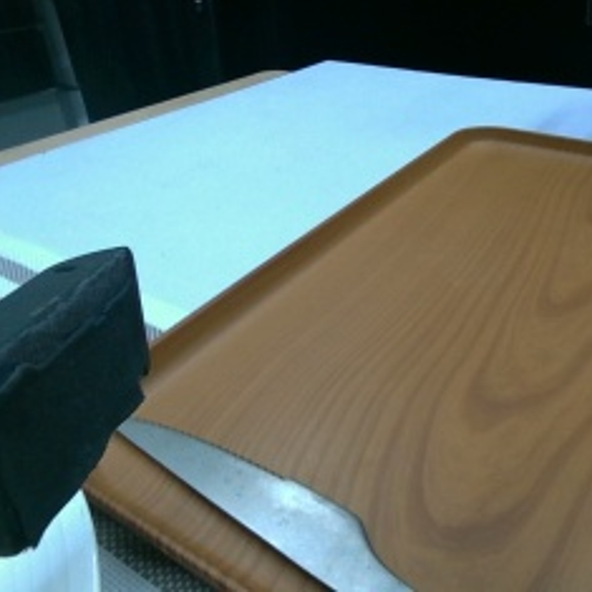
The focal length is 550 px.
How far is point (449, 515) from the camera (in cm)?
15.9
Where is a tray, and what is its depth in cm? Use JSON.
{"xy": [424, 366], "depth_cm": 21.3}
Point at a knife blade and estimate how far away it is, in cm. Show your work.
Location: (298, 520)
Endpoints: (250, 527), (283, 480)
Apparent size = √((283 - 250)² + (527 - 480)²) = 57 px
Actual size ≈ 1.6 cm
Distance = focal length · actual size / apparent size = 550 · 1.6 / 57 = 15.4 cm
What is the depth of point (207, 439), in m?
0.181
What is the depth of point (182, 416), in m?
0.190
